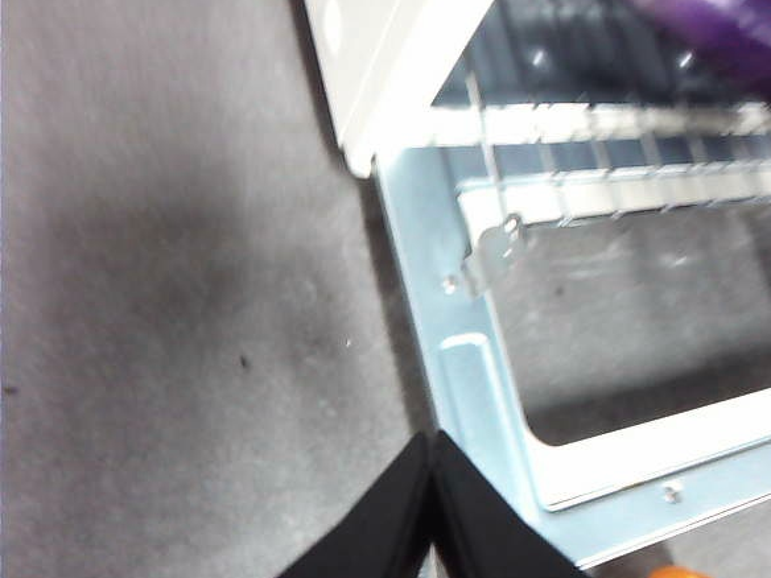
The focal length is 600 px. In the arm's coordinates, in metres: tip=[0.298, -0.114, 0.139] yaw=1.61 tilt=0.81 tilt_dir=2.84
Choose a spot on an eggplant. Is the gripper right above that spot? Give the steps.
Eggplant: at (753, 40)
Where the gripper would land: (334, 495)
Gap right in the picture ~ 0.149 m
Gap up in the picture ~ 0.177 m
Picture right, in the arm's axes = (cos(yaw), sin(yaw)) = (cos(1.61), sin(1.61)) = (-0.039, 0.999)
Picture up, in the arm's axes = (-sin(yaw), cos(yaw)) = (-0.999, -0.039)
Move = gap right * picture right + gap up * picture up = 0.149 * (-0.039, 0.999) + 0.177 * (-0.999, -0.039) = (-0.183, 0.142) m
New position = tip + move = (0.298, -0.114) + (-0.183, 0.142) = (0.115, 0.028) m
Distance to move = sqrt((-0.183)**2 + 0.142**2) = 0.232 m
Lined up (within 0.02 m)? 0.232 >= 0.02, so no
